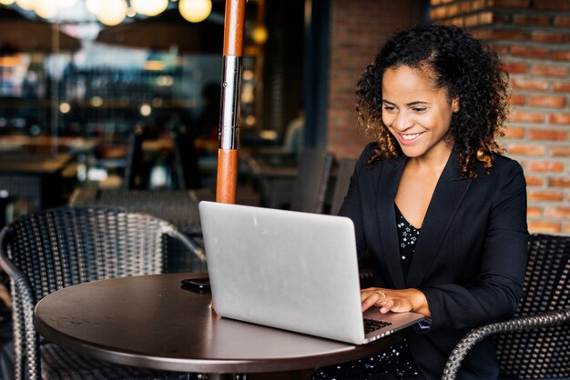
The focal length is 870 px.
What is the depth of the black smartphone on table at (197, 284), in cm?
240.8
